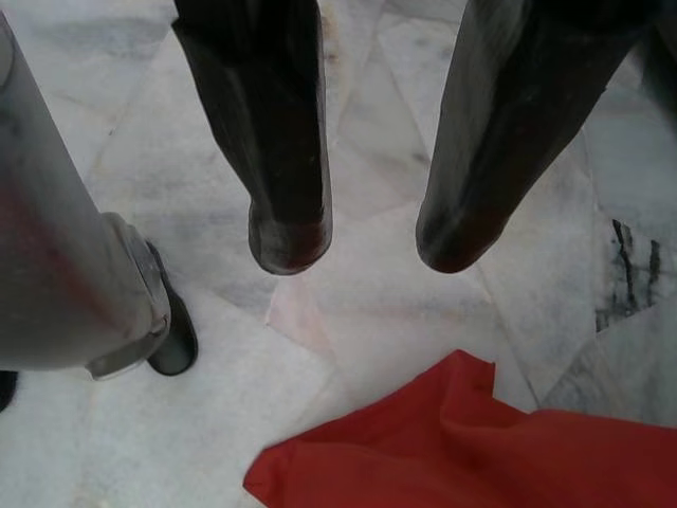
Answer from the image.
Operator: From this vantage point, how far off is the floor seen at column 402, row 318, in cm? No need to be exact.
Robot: 62
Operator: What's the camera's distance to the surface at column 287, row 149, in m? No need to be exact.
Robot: 0.06
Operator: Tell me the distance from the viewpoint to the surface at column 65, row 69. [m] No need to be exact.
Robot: 0.61
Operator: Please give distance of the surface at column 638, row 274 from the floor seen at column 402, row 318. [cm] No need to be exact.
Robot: 43
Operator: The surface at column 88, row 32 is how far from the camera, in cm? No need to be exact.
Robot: 63
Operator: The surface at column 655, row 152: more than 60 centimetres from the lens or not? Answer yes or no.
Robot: yes
